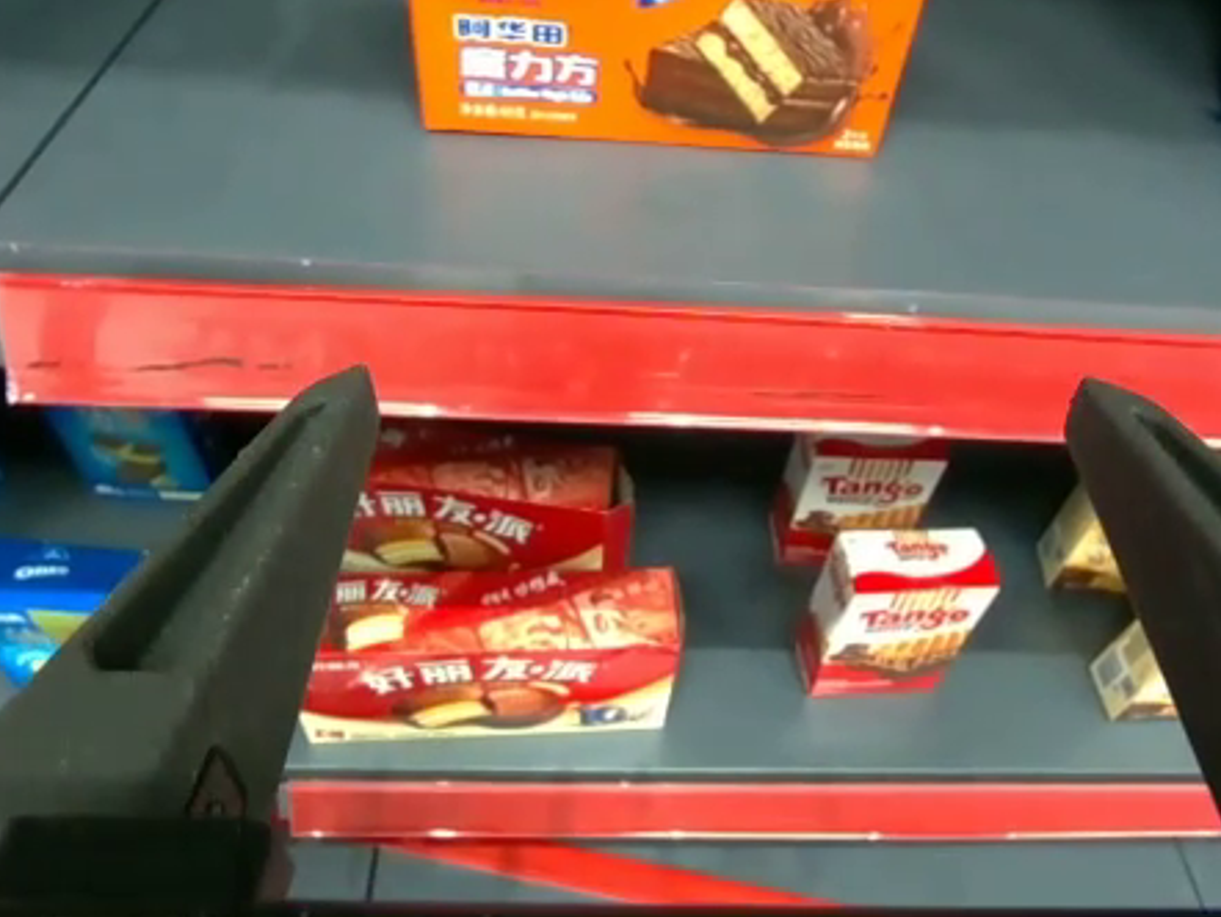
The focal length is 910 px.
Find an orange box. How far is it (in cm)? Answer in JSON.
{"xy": [714, 40], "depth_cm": 32.4}
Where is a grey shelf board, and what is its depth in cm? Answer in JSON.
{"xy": [1059, 203], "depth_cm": 35.2}
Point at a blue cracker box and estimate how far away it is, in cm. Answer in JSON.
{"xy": [26, 592], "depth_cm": 50.8}
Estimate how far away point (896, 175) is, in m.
0.355
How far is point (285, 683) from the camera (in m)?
0.093
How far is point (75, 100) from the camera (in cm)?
34.2
